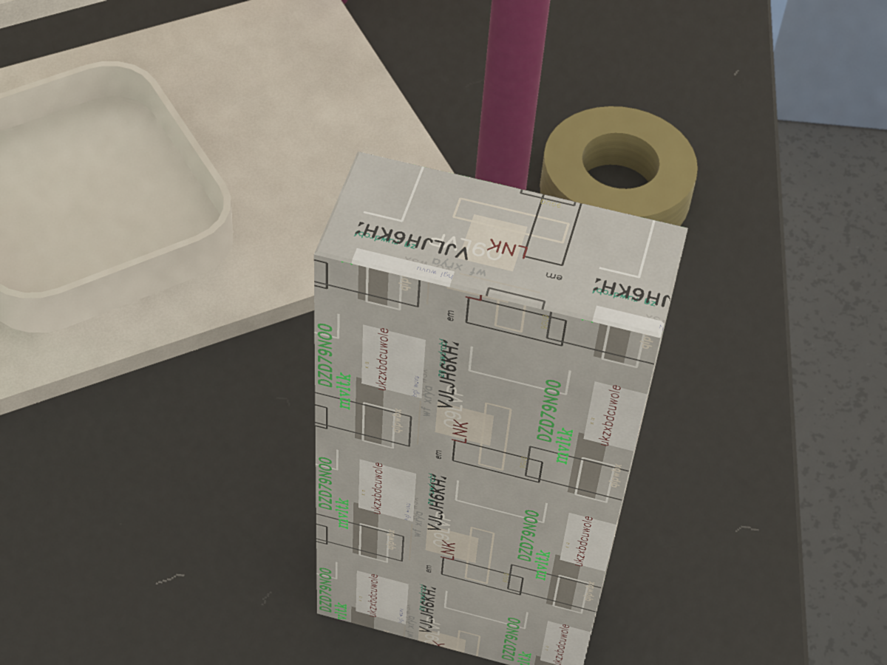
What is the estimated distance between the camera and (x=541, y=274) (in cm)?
46.3

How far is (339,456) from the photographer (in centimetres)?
53.4

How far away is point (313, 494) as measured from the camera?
643mm

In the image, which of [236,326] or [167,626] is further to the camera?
[236,326]

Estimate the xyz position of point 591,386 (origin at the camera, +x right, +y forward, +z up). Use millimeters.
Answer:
(40, 476, -15)

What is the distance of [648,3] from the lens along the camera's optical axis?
820 millimetres

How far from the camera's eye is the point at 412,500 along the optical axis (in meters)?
0.541

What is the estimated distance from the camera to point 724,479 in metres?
0.656

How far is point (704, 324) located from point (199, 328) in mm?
198

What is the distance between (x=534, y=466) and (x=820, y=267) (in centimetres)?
146.0

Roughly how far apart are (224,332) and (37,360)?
7.1 centimetres

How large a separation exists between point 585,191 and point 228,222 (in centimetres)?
14.4

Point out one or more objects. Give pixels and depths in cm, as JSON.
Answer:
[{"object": "box", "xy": [478, 406], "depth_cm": 49.6}]

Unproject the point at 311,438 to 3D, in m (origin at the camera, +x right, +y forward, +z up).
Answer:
(-0.049, 0.658, -0.039)

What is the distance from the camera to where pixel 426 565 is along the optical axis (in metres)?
0.568

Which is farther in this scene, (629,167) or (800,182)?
(800,182)

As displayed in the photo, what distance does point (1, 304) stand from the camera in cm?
66.3

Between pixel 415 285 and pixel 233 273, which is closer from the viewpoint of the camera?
pixel 415 285
